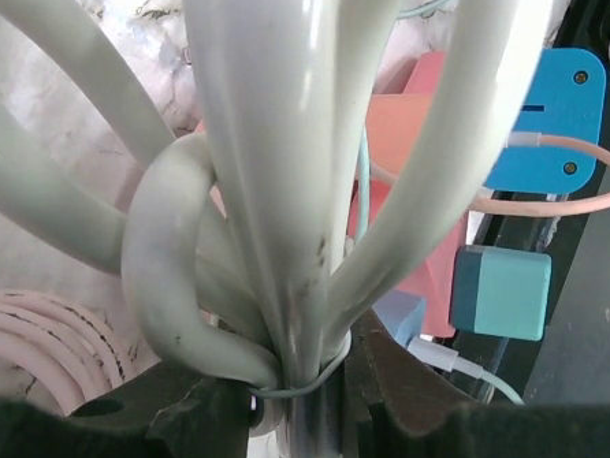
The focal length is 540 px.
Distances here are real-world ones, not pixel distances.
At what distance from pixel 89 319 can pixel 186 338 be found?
12.1 cm

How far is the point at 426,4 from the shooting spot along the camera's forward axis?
280 millimetres

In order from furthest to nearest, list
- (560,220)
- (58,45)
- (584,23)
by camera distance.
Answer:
(560,220) > (584,23) > (58,45)

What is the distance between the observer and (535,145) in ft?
0.78

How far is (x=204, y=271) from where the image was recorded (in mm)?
92

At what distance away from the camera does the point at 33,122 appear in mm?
176

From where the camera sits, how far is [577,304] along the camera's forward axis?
18.81 inches

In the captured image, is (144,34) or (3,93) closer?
(3,93)

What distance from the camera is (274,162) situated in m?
0.07

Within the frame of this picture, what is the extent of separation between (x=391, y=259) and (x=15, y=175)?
0.05 meters

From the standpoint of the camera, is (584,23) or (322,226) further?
(584,23)

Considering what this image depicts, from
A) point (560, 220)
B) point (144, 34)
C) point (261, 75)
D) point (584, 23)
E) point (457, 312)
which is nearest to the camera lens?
point (261, 75)

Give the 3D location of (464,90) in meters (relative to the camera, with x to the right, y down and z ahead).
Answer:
(0.019, -0.016, 0.063)

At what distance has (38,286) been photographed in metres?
0.18

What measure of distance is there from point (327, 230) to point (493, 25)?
37 millimetres

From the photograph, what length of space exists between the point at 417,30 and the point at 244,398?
23.5 cm

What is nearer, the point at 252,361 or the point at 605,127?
the point at 252,361

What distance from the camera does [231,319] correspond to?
9.8cm

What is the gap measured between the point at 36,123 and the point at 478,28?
157 mm

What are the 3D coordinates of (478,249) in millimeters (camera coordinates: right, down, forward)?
(86, 10, 264)

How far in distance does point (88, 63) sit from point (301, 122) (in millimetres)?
43

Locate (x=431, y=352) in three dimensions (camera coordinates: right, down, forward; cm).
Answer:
(6.7, 6.5, 27.8)

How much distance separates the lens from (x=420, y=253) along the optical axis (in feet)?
0.25
